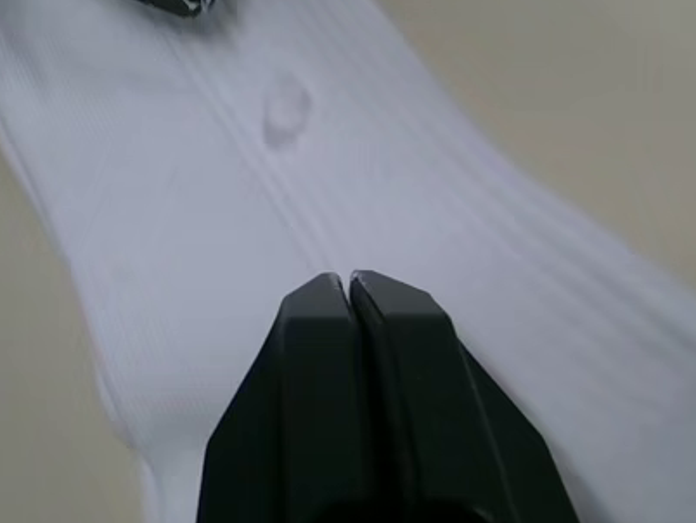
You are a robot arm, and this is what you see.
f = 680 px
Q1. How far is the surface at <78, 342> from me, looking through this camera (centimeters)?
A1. 12.7 centimeters

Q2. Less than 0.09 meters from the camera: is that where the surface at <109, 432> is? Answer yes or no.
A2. no

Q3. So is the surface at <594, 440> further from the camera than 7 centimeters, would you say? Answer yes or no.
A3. yes

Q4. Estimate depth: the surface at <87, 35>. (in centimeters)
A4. 14.7 centimeters

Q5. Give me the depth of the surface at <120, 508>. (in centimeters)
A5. 11.5 centimeters

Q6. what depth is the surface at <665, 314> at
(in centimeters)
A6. 9.4 centimeters

